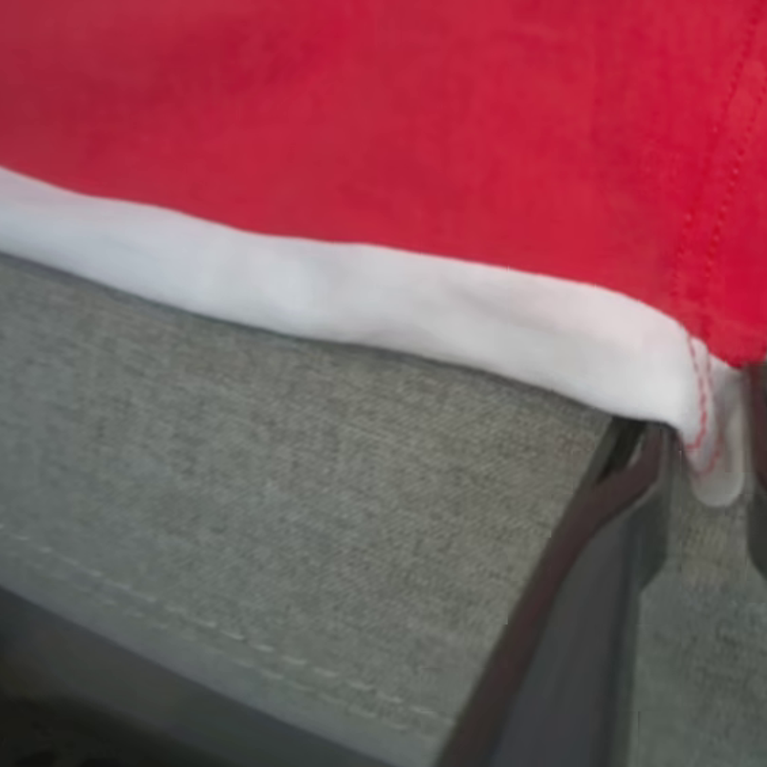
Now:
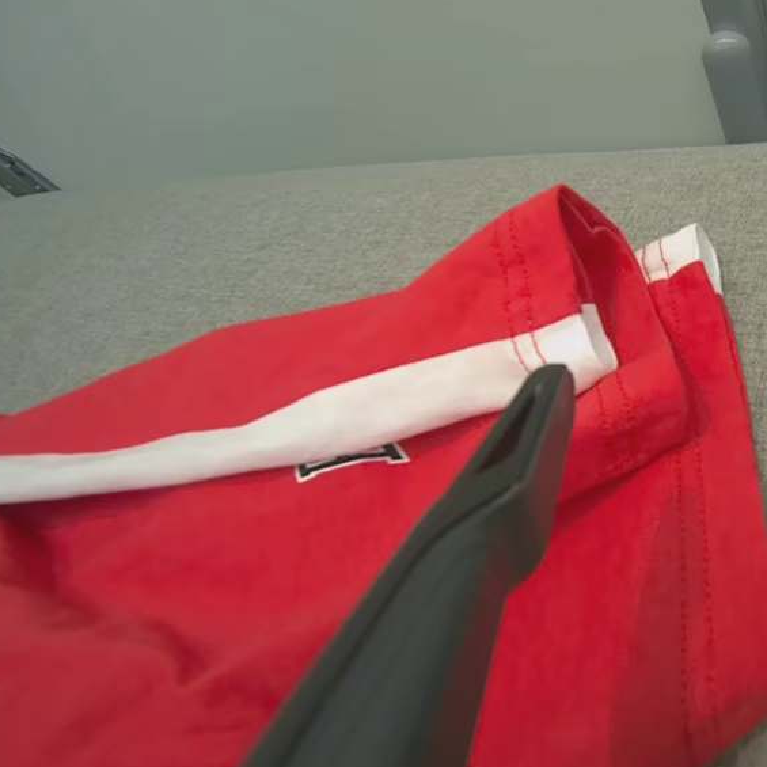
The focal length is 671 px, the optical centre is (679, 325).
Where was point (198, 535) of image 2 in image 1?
out of view
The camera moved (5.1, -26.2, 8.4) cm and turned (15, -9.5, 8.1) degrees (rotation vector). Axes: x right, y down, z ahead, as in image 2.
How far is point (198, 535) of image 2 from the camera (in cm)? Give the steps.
In image 1: out of view, so can't triangulate
Depth ≈ 16.5 cm
